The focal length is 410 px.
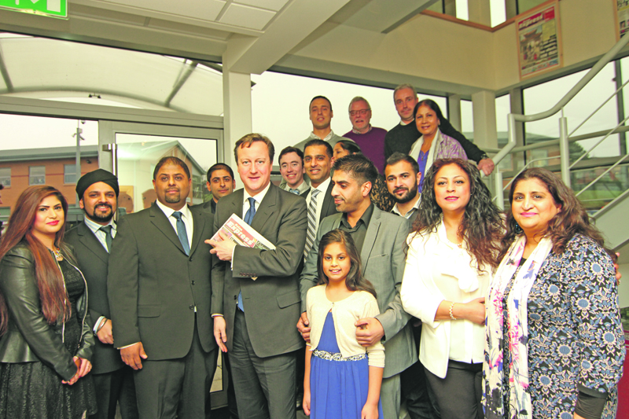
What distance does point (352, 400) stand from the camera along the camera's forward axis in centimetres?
202

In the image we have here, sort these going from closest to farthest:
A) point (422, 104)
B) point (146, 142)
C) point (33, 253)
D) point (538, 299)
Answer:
point (538, 299)
point (33, 253)
point (422, 104)
point (146, 142)

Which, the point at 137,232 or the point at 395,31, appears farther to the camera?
the point at 395,31

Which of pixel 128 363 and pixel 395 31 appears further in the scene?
pixel 395 31

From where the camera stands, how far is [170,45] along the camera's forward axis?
13.7 ft

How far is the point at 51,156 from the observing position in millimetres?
3811

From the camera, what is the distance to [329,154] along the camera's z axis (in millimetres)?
3080

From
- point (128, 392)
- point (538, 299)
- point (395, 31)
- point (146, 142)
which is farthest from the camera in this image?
point (395, 31)

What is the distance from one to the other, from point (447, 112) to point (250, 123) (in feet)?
11.1

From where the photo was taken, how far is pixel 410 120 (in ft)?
12.7

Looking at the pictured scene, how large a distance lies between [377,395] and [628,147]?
187 inches

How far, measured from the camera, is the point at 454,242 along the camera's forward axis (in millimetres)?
2064

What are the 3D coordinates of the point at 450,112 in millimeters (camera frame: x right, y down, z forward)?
(2087, -1492, 6324)

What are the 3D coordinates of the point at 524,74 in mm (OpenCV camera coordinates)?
(2934, -1887, 5766)

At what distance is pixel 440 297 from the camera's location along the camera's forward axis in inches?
78.1

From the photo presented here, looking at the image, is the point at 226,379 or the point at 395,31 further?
the point at 395,31

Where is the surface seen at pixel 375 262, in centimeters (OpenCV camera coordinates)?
(33, 28, 221)

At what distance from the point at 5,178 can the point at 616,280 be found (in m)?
4.41

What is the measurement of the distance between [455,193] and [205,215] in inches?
59.0

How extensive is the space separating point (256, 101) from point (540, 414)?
4.03 m

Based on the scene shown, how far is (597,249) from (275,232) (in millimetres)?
1474

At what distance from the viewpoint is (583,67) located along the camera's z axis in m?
5.28

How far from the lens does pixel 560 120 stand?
3.51 m
